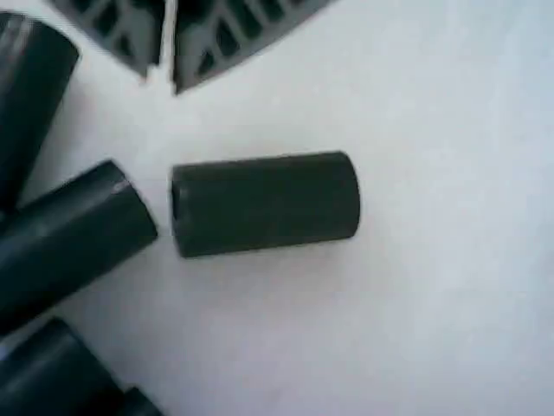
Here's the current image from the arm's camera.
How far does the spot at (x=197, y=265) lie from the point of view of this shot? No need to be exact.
Approximately 8 in
